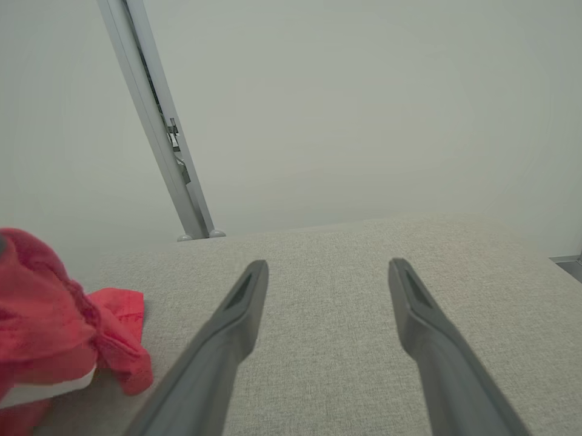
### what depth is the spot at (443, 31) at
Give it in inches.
21.0

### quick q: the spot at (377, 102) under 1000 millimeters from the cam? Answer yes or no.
yes

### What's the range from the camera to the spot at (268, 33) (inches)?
22.4

